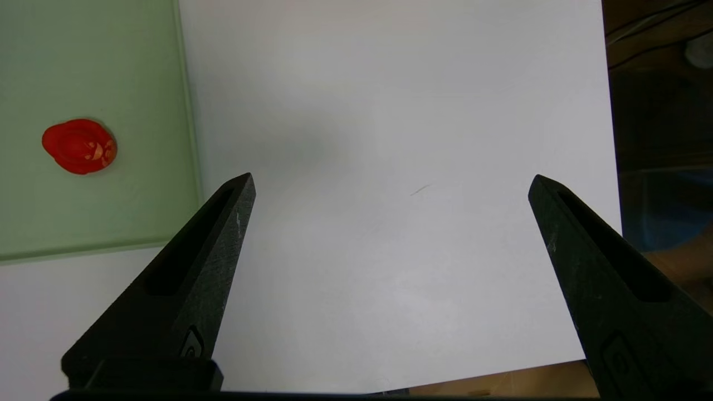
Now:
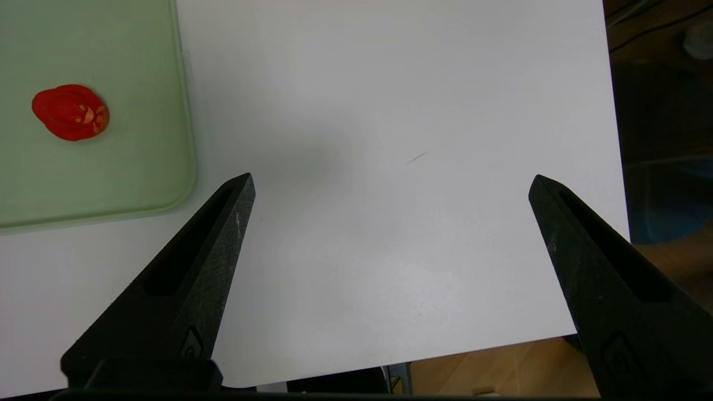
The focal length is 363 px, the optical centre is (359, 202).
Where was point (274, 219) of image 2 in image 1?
[279, 250]
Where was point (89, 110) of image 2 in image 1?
[98, 146]
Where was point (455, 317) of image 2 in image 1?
[454, 345]
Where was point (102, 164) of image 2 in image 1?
[110, 196]
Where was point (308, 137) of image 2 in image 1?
[313, 170]
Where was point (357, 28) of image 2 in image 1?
[362, 61]
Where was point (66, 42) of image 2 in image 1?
[74, 76]
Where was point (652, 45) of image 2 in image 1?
[653, 54]
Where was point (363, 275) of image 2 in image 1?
[365, 305]
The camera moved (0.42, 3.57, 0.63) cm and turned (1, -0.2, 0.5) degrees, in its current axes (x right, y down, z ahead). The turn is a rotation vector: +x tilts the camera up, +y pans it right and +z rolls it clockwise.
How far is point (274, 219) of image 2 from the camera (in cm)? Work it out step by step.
In image 1: (279, 250)
Lens distortion: small
With the camera's turn undone = (279, 250) rotated by (-1, 0.2, -0.5) degrees = (281, 257)
Parallax in y = 257 - 219 = 38 px
Pixels from centre = 257 - 202 = 55 px
Depth = (focal length * move down - pixels from centre * move ahead) / parallax = (363 * 3.57 - 55 * 0.63) / 38 = (1295.91 - 34.65) / 38 = 1261.26 / 38 = 33.2 cm
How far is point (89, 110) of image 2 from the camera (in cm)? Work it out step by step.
In image 1: (98, 146)
Lens distortion: small
With the camera's turn undone = (98, 146) rotated by (-1, 0.2, -0.5) degrees = (100, 155)
Parallax in y = 155 - 110 = 45 px
Pixels from centre = 155 - 202 = -47 px
Depth = (focal length * move down - pixels from centre * move ahead) / parallax = (363 * 3.57 - (-47) * 0.63) / 45 = (1295.91 - (-29.61)) / 45 = 1325.52 / 45 = 29.5 cm
